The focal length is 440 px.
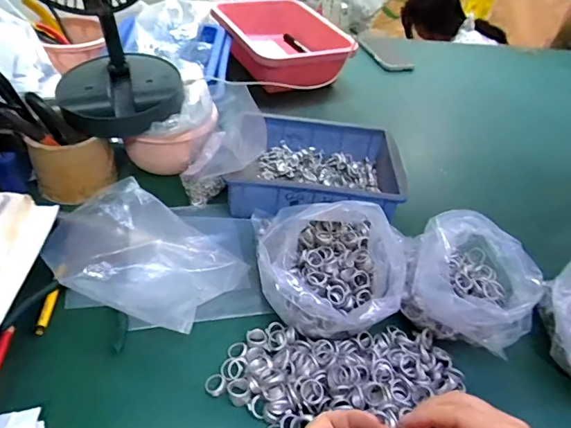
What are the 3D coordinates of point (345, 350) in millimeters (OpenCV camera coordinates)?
(61, 138, 442)

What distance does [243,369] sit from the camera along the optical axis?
1.395 ft

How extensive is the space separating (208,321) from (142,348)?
7.2cm

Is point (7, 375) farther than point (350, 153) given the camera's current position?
No

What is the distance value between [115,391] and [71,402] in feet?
0.12

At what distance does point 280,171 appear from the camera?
0.65 meters

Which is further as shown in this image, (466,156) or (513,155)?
(466,156)

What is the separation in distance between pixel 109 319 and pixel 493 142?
3.214 feet

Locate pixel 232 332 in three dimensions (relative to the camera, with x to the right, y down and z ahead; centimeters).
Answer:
(-5.6, 12.6, 46.4)

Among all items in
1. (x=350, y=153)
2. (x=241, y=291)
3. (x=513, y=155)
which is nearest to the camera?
(x=241, y=291)

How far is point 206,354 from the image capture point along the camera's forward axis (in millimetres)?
445

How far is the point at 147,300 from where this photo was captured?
45.8 centimetres

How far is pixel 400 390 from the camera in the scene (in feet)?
1.33

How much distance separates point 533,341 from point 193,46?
721 mm

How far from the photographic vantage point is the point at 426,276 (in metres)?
0.45

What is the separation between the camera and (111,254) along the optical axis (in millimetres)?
501

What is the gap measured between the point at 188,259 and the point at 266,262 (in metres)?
0.12

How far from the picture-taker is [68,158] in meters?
0.54

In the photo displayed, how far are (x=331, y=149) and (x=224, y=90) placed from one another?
19.9 cm

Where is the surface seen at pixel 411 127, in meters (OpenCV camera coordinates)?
(0.351, -0.241, 1.211)

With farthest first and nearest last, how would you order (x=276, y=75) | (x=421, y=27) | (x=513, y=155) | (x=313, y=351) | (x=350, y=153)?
(x=421, y=27) > (x=513, y=155) > (x=276, y=75) > (x=350, y=153) > (x=313, y=351)

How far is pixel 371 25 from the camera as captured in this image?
2623mm
